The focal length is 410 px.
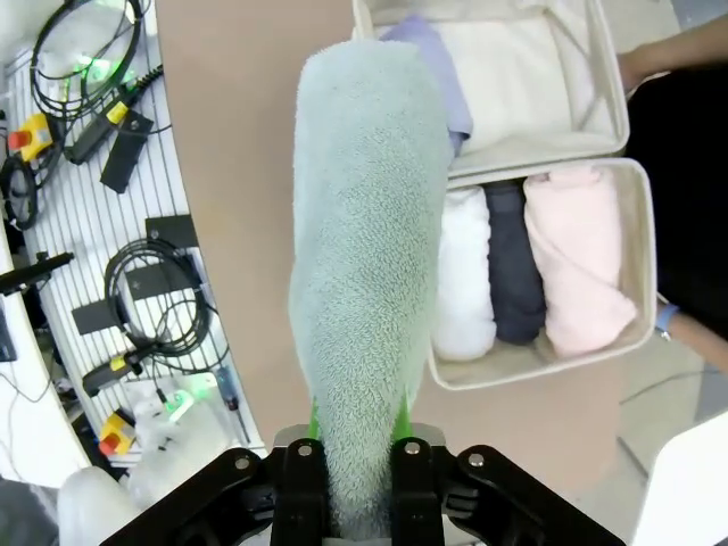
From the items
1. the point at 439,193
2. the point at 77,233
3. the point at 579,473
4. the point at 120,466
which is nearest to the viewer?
the point at 439,193

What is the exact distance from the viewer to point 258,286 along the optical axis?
560 mm

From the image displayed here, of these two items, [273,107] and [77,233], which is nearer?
[273,107]

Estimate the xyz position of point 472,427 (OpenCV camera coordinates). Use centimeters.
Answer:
(16.9, 22.6, 60.4)

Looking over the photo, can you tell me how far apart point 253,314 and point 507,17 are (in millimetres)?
537

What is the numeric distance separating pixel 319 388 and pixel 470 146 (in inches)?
17.78

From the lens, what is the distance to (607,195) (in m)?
0.37

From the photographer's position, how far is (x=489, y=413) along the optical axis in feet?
1.96

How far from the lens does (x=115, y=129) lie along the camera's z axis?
0.64 m

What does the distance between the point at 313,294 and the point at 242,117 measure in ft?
1.50

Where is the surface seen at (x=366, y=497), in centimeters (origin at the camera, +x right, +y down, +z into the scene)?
(0.1, 5.5, 9.5)

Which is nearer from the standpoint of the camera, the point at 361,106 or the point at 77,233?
the point at 361,106

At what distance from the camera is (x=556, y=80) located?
46.2 centimetres

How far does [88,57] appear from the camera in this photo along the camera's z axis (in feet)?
1.74

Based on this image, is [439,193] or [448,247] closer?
[439,193]

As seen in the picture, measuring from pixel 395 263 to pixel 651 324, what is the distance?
0.44 m

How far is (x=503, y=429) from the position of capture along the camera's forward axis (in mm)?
603

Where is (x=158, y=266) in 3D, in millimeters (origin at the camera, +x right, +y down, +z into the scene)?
(-378, -29, 695)

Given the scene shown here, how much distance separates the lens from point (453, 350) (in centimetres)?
48.9

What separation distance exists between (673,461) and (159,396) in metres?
1.06

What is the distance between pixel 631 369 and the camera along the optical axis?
1558mm

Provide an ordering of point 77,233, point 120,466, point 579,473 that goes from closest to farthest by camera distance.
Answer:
point 579,473 < point 77,233 < point 120,466

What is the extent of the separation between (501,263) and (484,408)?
10.13 inches
